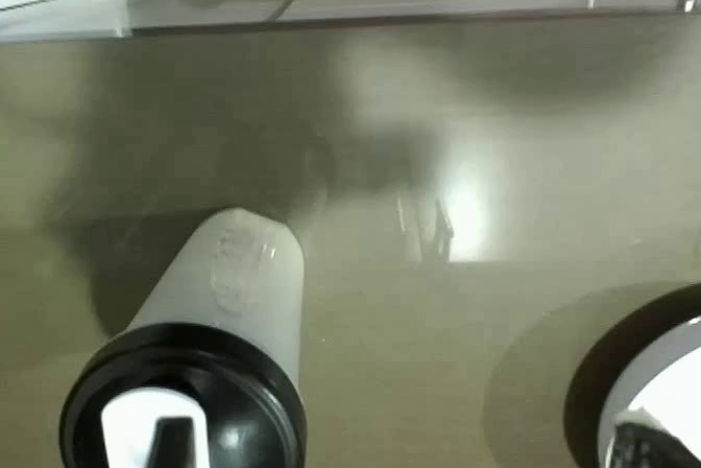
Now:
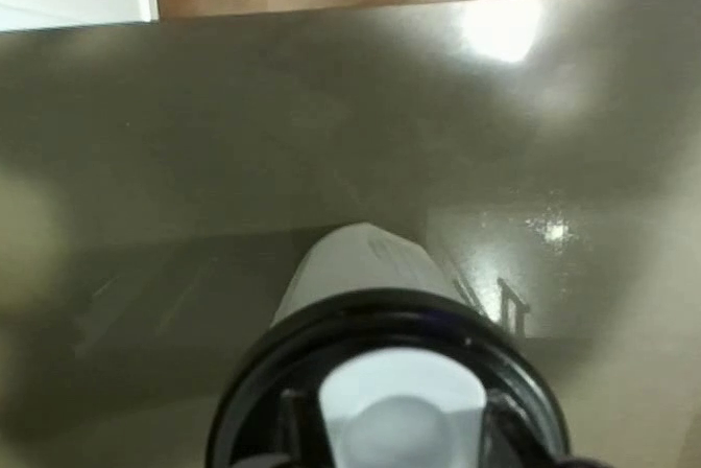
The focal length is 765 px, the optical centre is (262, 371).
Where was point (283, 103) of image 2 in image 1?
[151, 106]
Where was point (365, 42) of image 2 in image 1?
[215, 57]
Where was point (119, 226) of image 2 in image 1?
[24, 203]
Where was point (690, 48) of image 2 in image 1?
[483, 67]
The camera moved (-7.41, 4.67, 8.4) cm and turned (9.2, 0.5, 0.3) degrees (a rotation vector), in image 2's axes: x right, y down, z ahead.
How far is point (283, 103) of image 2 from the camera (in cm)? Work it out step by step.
Same point in image 1: (151, 106)
Lens distortion: small
With the camera's turn undone = (151, 106) rotated by (-9.2, -0.5, -0.3) degrees = (148, 238)
Shift in x = 148 - 283 = -135 px
Pixels from centre = 148 - 262 = -114 px
Depth = (focal length * move right - pixels from centre * move ahead) / shift = (765 * (-7.41) - (-114) * 8.4) / (-135) = (-5668.65 - (-957.6)) / (-135) = -4711.05 / (-135) = 34.9 cm
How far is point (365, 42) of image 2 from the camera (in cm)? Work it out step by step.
Same point in image 1: (215, 57)
Lens distortion: small
With the camera's turn undone = (215, 57) rotated by (-9.2, -0.5, -0.3) degrees = (210, 193)
Shift in x = 210 - 365 = -155 px
Pixels from centre = 210 - 262 = -52 px
Depth = (focal length * move right - pixels from centre * move ahead) / shift = (765 * (-7.41) - (-52) * 8.4) / (-155) = (-5668.65 - (-436.8)) / (-155) = -5231.85 / (-155) = 33.8 cm
